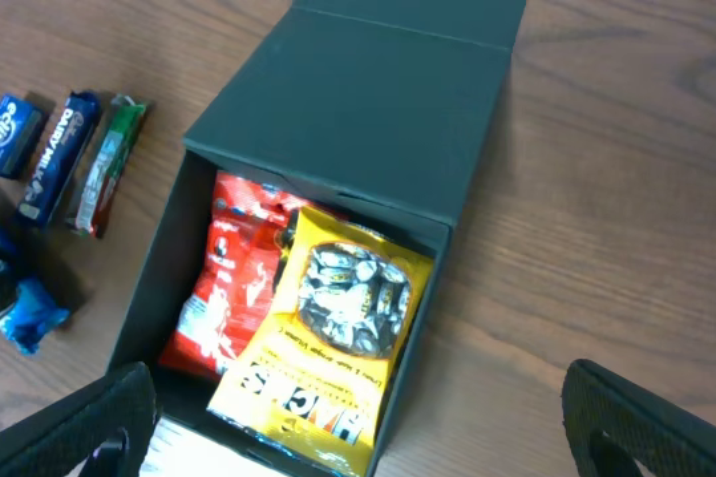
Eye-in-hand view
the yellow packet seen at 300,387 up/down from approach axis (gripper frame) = down: 140 millimetres
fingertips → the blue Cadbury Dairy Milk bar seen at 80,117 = 427 millimetres
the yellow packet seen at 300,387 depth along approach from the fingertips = 148 millimetres
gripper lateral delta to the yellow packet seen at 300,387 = left: 35 millimetres
